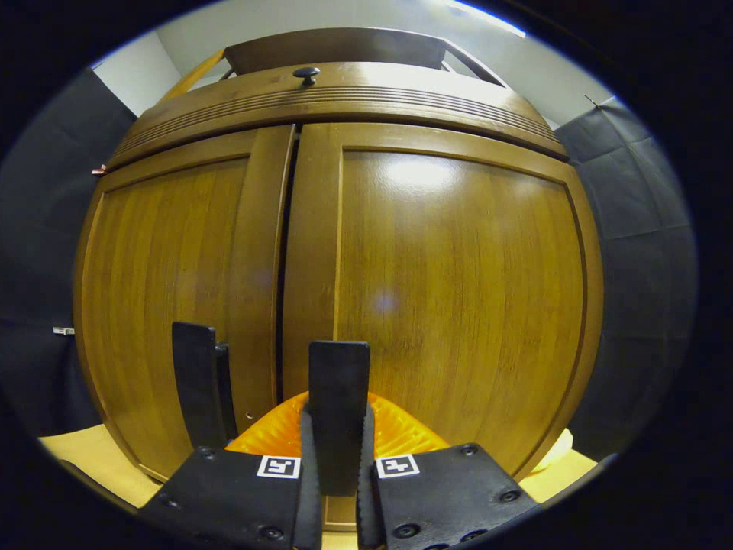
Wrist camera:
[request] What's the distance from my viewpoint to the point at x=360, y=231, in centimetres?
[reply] 15.0 centimetres.
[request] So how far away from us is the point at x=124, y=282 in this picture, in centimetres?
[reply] 13.7 centimetres.
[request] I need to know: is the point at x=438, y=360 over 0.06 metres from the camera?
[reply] Yes.
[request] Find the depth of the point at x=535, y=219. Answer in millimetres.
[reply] 158 millimetres.
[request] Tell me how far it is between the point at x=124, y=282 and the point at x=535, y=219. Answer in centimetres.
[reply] 35.5 centimetres.
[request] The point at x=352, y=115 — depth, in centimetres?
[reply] 16.4 centimetres.
